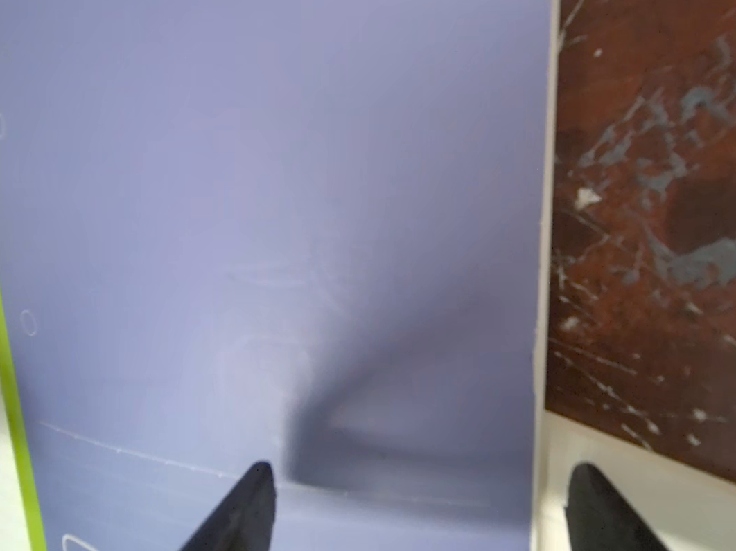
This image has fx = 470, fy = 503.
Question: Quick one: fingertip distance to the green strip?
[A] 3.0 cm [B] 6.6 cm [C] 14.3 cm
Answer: [C] 14.3 cm

